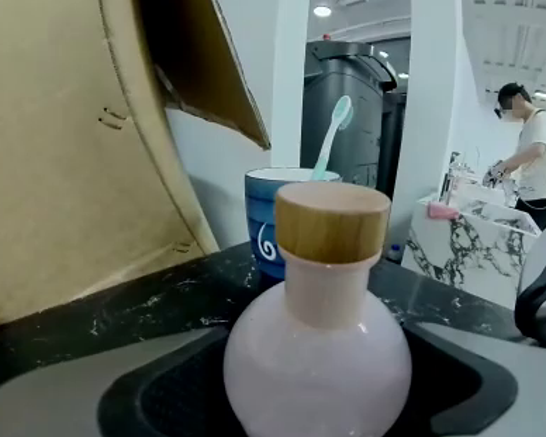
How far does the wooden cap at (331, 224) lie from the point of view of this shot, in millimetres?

56 millimetres.

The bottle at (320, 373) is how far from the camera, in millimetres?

59 millimetres.

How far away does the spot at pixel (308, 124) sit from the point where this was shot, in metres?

0.695 metres.

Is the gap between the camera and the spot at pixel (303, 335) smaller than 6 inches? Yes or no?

Yes.

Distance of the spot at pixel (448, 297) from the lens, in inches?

5.4 inches.

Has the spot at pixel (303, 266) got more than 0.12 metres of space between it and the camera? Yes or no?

No.

